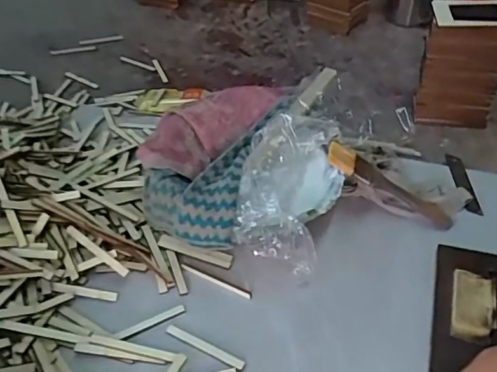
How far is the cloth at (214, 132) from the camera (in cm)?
54.7
